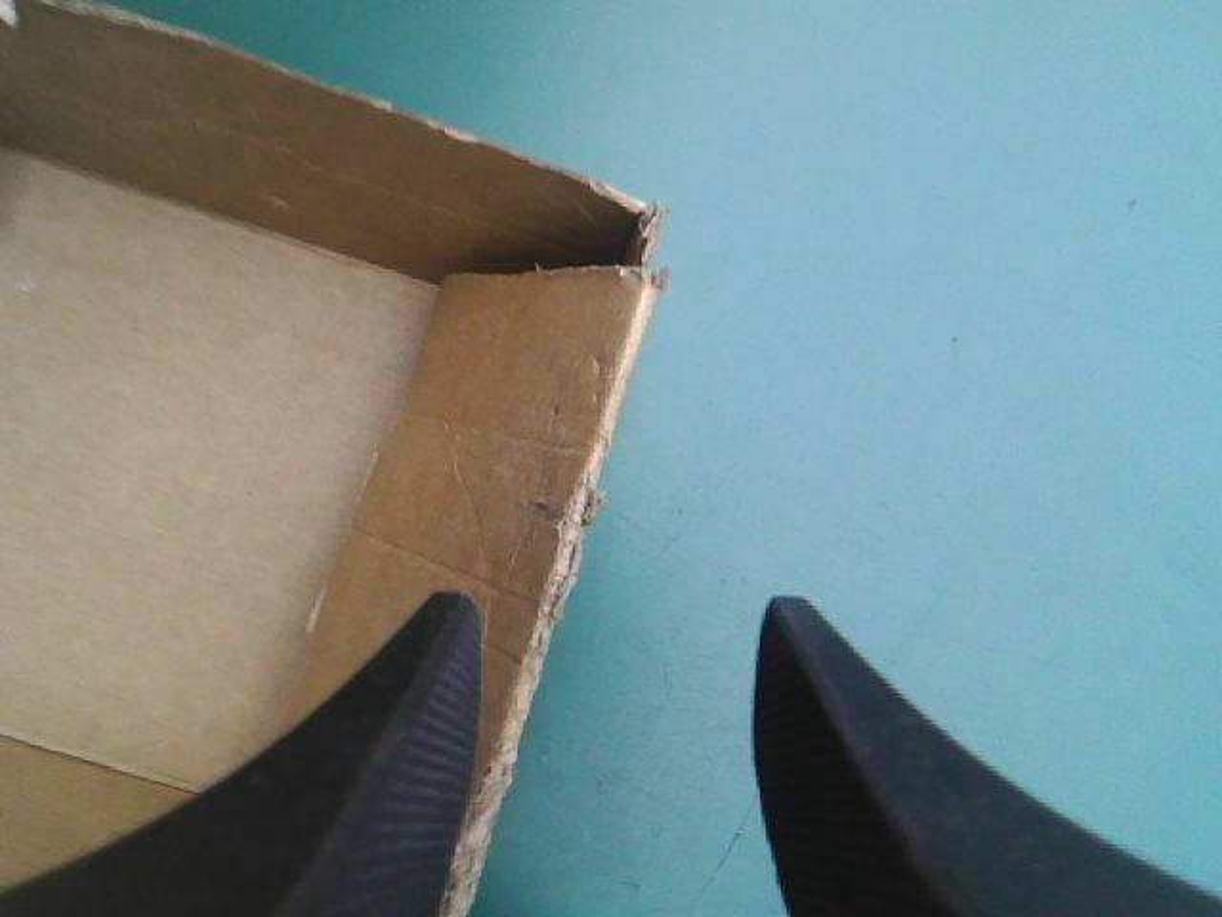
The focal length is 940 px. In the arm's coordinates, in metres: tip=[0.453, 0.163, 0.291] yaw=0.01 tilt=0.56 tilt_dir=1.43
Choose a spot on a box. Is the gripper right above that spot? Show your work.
Box: pixel (189, 438)
Going straight down, the gripper lands at: (550, 622)
Gap right in the picture ≈ -0.115 m
Gap up in the picture ≈ 0.055 m
Picture right, in the arm's axes = (cos(yaw), sin(yaw)) = (cos(0.01), sin(0.01)) = (1.000, 0.010)
Picture up, in the arm's axes = (-sin(yaw), cos(yaw)) = (-0.010, 1.000)
Move = gap right × picture right + gap up × picture up = -0.115 × (1.000, 0.010) + 0.055 × (-0.010, 1.000) = (-0.116, 0.054) m
Goal = tip + move = (0.453, 0.163) + (-0.116, 0.054) = (0.337, 0.217) m
Length of the move = √((-0.116)² + 0.054²) = 0.128 m
Lined up (within 0.02 m)? 0.128 ≥ 0.02, so no
